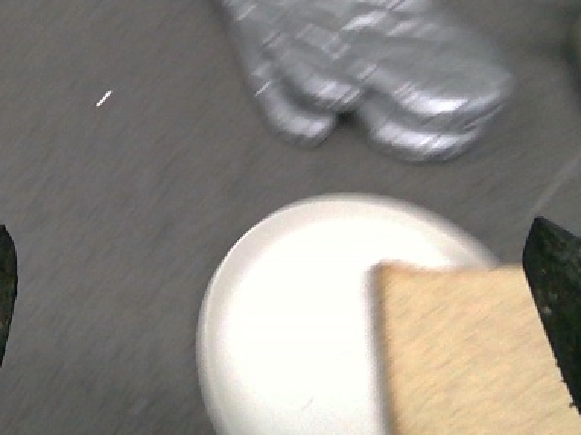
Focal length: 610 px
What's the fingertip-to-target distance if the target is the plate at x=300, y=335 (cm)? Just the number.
26.3
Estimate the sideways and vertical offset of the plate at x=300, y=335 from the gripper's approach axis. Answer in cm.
right: 4.3 / down: 20.4
